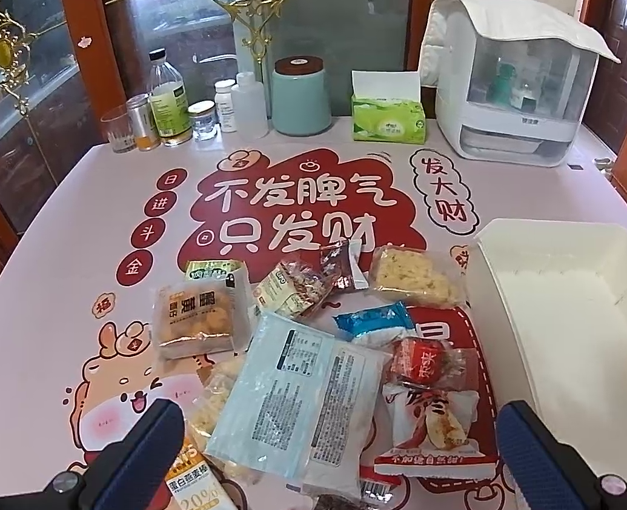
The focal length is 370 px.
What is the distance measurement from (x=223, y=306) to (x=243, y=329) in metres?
0.03

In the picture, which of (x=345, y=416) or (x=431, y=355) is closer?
(x=345, y=416)

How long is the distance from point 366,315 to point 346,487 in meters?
0.17

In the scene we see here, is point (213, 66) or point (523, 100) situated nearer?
point (523, 100)

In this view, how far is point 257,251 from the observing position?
1.542ft

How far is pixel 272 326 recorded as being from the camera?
33.6 cm

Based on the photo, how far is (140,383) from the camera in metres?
0.35

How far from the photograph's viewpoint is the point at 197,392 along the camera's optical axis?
341mm

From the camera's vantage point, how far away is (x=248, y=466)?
252 mm

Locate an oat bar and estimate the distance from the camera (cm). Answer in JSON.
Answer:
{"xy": [216, 499], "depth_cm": 25.2}

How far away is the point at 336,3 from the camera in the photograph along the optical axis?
0.59 metres

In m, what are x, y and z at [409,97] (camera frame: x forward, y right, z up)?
(0.625, 0.169, 0.292)

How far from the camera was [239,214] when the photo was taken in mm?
524

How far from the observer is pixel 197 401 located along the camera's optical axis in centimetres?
29.2

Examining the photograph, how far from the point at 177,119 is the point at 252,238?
34.8cm

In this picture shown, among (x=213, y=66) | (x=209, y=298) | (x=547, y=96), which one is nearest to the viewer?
(x=209, y=298)

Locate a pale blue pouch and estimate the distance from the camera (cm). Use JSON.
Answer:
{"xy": [295, 396], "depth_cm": 28.2}

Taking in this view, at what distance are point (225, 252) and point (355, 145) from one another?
1.037 ft

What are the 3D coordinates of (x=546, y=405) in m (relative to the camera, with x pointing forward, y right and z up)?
(0.301, 0.236, -0.147)
